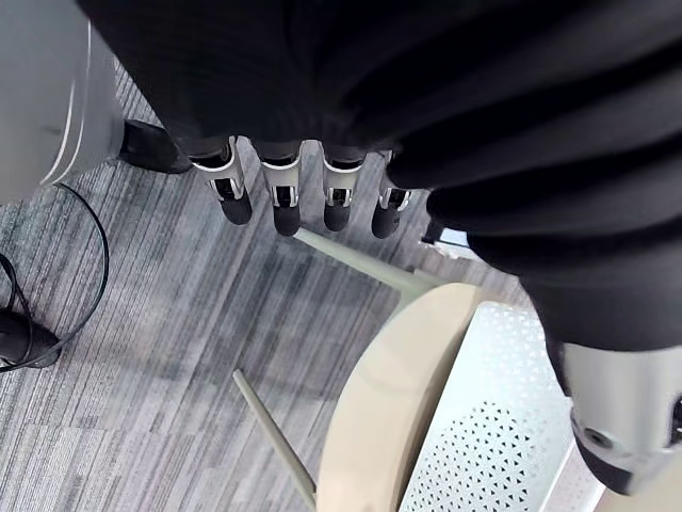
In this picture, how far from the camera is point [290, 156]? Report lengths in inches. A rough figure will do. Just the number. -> 5
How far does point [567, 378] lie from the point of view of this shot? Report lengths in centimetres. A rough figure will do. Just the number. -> 10
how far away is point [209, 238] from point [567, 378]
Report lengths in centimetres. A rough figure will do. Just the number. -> 65
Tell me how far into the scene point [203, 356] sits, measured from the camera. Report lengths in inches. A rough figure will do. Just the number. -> 27
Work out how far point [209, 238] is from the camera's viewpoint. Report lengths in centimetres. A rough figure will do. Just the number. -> 64
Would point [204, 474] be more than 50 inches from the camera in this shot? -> No.
